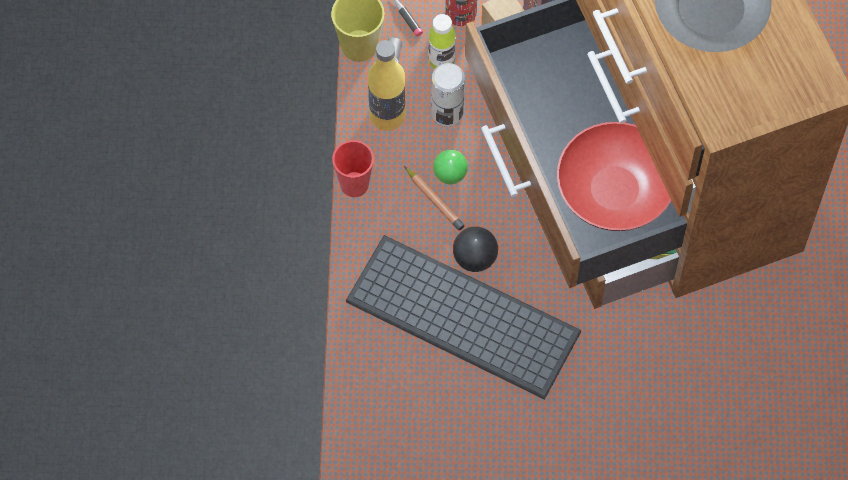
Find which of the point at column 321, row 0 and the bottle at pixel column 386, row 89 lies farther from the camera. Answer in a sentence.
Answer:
The farther one is the point at column 321, row 0.
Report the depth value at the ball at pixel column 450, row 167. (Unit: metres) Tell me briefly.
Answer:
Somewhere near 4.07 m.
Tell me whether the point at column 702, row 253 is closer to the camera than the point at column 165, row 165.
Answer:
yes
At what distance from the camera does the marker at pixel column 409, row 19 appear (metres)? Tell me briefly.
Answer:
Estimated at 4.22 m.
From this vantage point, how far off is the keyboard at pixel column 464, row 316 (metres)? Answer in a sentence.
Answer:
The depth is 4.00 m.
